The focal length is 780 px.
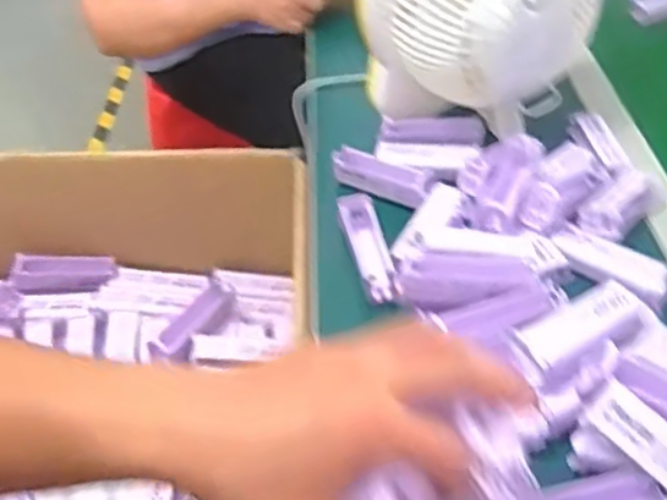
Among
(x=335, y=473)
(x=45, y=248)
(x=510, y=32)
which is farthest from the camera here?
(x=45, y=248)

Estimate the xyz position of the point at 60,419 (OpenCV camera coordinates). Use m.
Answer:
(-0.120, 0.074, 0.364)

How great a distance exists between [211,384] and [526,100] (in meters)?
0.515

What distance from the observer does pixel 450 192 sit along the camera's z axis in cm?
69.4

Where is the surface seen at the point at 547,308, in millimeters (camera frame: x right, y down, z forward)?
(151, 41, 550)

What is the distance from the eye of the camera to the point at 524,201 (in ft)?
2.137

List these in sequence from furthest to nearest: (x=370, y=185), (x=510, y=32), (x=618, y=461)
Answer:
(x=370, y=185)
(x=510, y=32)
(x=618, y=461)

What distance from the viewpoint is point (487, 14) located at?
658 mm

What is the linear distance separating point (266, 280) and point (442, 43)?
1.105 ft

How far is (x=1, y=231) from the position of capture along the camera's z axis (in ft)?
2.793

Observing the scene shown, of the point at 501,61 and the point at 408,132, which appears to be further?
the point at 408,132

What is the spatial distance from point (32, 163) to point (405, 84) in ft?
1.256

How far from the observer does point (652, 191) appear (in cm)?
66.4

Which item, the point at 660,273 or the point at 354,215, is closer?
the point at 660,273

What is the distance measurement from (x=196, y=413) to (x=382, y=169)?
1.377 ft

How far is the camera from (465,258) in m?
0.578

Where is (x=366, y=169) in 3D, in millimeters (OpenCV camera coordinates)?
(32, -78, 744)

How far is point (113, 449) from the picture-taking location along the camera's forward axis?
357 millimetres

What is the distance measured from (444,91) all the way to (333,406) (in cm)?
46.8

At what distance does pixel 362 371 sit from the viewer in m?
0.375

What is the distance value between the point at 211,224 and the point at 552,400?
45.1 cm

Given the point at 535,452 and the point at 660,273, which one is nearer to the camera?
the point at 535,452

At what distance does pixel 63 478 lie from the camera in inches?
14.95
